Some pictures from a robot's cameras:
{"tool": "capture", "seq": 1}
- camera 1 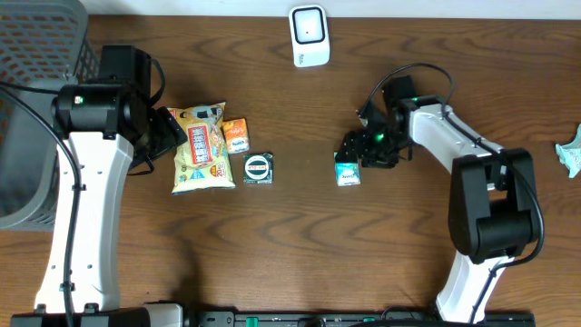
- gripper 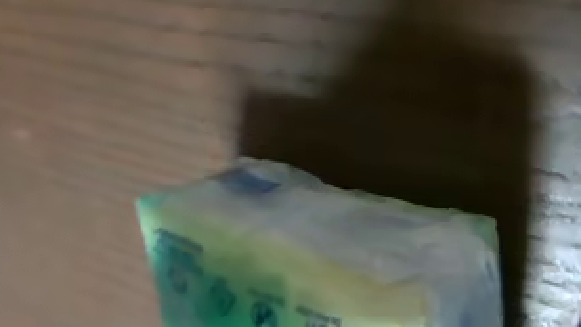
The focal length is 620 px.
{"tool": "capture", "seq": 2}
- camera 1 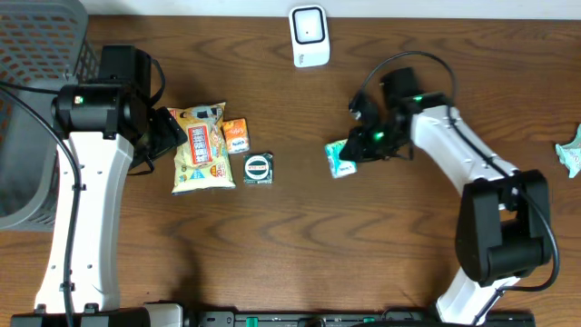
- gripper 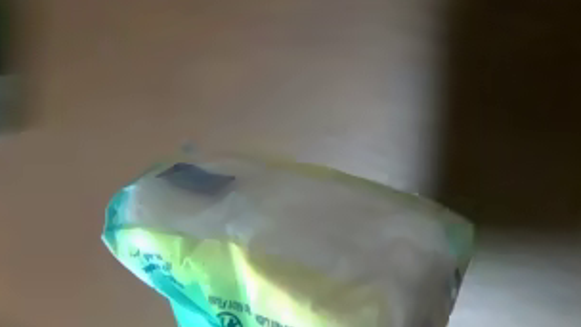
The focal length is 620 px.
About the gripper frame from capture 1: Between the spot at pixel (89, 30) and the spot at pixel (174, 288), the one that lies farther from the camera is the spot at pixel (89, 30).
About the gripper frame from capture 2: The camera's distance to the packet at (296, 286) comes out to 0.077 metres.
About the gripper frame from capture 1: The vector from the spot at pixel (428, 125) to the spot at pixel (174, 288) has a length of 0.045 metres.
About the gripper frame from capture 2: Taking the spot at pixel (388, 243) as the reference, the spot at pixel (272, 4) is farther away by 0.084 metres.
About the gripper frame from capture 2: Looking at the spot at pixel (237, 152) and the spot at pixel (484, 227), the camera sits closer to the spot at pixel (484, 227).
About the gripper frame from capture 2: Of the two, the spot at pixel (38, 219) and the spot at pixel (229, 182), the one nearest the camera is the spot at pixel (229, 182).
